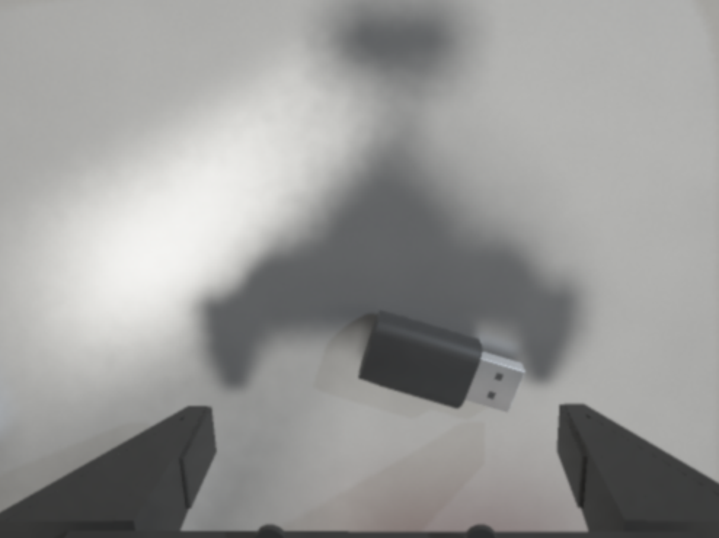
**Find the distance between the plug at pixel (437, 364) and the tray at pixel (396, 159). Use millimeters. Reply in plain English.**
roughly 50 millimetres

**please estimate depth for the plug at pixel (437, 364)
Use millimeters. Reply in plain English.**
Its depth is about 157 millimetres.

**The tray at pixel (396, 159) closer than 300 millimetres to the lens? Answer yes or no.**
Yes

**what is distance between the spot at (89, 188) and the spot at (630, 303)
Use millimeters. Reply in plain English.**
134 millimetres

